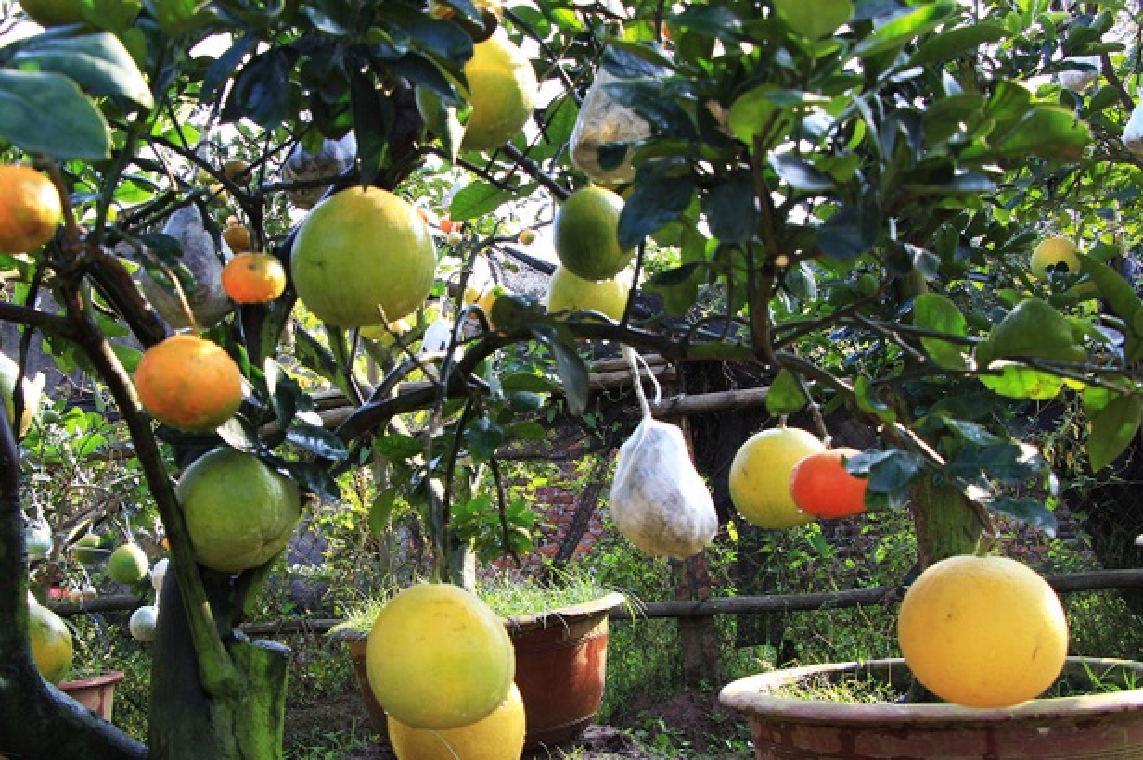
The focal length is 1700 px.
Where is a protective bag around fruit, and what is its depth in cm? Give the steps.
Location: (661, 492)
Edges: (628, 354), (680, 557)
Size in pixels = sqrt((680 - 628)^2 + (557 - 354)^2) = 210 px
Actual size ≈ 20.2 cm
Distance = focal length * actual size / size in pixels = 1700 * 20.2 / 210 = 163.5 cm
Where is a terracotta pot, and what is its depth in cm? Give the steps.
Location: (539, 668)
Edges: (360, 686), (605, 664)
Size in pixels = sqrt((605 - 360)^2 + (686 - 664)^2) = 246 px
Actual size ≈ 47.8 cm
Distance = focal length * actual size / size in pixels = 1700 * 47.8 / 246 = 330.3 cm
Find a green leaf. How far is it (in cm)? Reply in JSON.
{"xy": [39, 114], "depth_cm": 100.3}
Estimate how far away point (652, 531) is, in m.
1.632
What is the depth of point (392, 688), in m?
1.299
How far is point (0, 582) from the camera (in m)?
1.449
